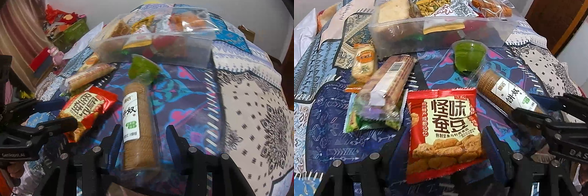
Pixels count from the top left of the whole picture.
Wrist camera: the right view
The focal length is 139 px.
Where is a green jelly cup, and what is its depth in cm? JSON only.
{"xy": [469, 56], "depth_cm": 19.1}
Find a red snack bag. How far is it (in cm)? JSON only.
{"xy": [444, 128], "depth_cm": 12.3}
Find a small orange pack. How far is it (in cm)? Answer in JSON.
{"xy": [363, 60], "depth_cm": 17.2}
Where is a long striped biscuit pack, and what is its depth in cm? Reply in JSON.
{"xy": [388, 87], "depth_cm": 12.8}
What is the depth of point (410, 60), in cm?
19.2
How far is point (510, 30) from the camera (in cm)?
22.6
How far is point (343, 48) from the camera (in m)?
0.223
